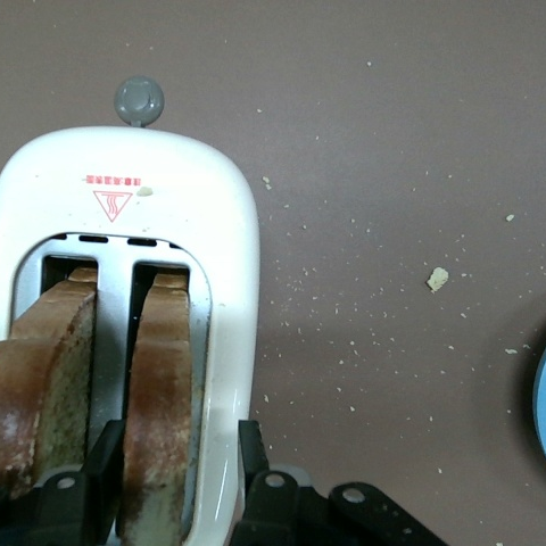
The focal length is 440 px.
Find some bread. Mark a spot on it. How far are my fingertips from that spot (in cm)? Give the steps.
Where the fingertips would meet: at (182, 444), depth ≈ 16.4 cm
Bread: at (158, 400), depth ≈ 12.6 cm
Forward = object depth − fingertip depth = 12.6 − 16.4 = -3.8 cm
Right of the fingertips ≈ -0.4 cm
Down from the fingertips ≈ -2.7 cm
Straight-line distance = √(forward² + right² + down²) = √((-3.8)² + (-0.4)² + (-2.7)²) = 4.7 cm
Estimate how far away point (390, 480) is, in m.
0.361
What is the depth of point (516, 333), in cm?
35.3
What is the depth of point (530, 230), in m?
0.349
